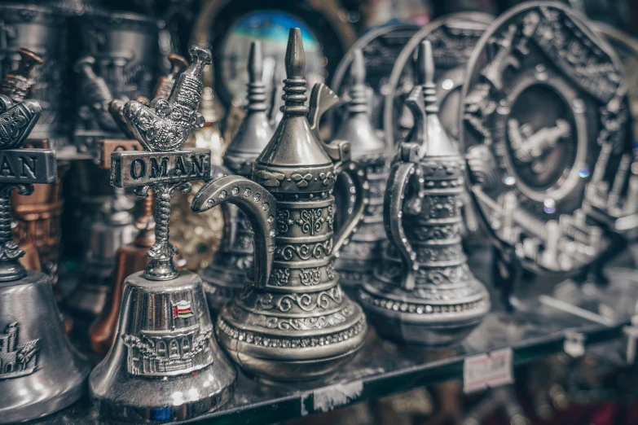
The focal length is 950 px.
Along the viewing direction, how far away is the pointed finial at (294, 76) in cm? -> Approximately 32.3 cm.
What's the depth of the white price tag at (487, 370) in this frame in cm? -> Approximately 37.4 cm.
I need the actual distance from the spot at pixel (500, 185) to the white price tag at (487, 370), not the on-screen one. Give it in cm. -> Approximately 8.6 cm.
